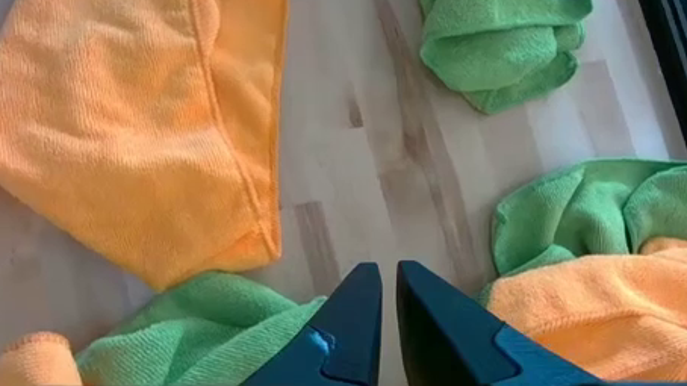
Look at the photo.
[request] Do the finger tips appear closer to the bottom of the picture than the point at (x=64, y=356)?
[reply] No.
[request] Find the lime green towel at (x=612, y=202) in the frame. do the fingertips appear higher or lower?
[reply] Lower.
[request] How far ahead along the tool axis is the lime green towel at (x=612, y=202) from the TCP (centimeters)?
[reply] ~25.4cm.
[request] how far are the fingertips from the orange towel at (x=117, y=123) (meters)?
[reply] ~0.246m.
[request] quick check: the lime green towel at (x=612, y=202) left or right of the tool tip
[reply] Right.
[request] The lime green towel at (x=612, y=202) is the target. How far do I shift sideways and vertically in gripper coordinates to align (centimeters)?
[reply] Right by 18.7cm, down by 7.3cm.
